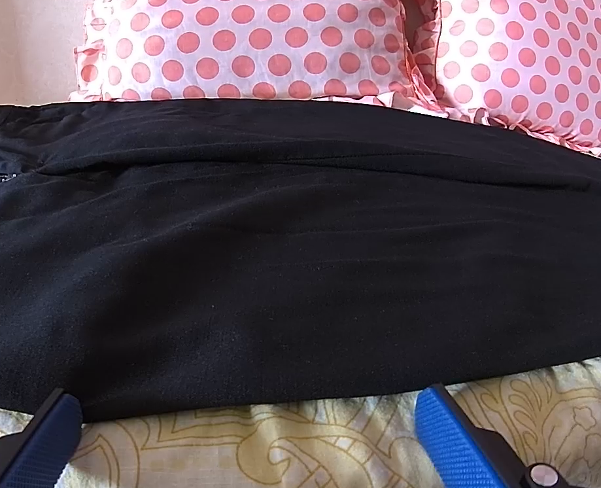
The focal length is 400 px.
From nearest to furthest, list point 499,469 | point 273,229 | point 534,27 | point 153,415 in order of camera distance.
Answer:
point 499,469
point 153,415
point 273,229
point 534,27

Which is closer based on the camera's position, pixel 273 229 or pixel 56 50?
pixel 273 229

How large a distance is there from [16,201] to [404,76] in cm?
48.1

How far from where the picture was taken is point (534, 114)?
0.50 meters

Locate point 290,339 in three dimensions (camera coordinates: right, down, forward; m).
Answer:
(-0.003, 0.032, 0.132)

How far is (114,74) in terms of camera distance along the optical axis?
0.47 m

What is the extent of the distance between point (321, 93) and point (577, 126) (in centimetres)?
40.4

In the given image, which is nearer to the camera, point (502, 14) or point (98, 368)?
point (98, 368)

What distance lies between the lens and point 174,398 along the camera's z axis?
0.351 ft

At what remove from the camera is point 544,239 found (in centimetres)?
21.5

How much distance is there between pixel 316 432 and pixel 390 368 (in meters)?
0.03

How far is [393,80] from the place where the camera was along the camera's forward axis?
19.61 inches

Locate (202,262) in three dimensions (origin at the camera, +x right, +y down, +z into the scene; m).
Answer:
(-0.042, 0.008, 0.168)

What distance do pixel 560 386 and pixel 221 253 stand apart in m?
0.15

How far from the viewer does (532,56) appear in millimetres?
461

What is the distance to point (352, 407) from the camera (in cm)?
11.4

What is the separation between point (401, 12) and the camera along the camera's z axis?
1.642 ft

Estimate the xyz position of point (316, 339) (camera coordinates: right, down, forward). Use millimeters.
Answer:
(6, 32, 134)

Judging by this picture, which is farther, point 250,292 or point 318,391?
point 250,292

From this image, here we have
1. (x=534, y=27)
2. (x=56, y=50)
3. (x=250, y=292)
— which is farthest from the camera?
(x=56, y=50)

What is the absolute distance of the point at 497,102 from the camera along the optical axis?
19.60 inches

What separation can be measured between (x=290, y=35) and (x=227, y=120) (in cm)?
19.4

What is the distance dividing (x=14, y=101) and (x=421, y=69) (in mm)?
700
